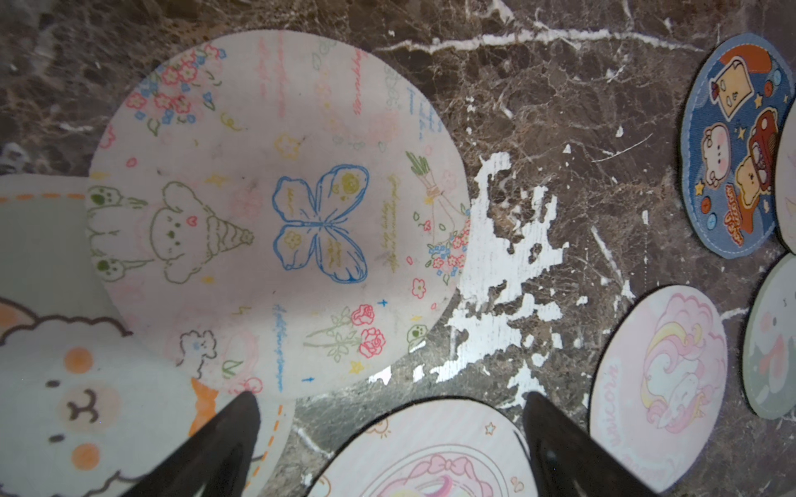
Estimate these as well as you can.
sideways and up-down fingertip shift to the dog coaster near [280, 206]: 5 cm left, then 4 cm up
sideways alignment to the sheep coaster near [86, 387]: 13 cm left
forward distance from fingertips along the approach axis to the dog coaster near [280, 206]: 7 cm
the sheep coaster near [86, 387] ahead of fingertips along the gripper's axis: 2 cm
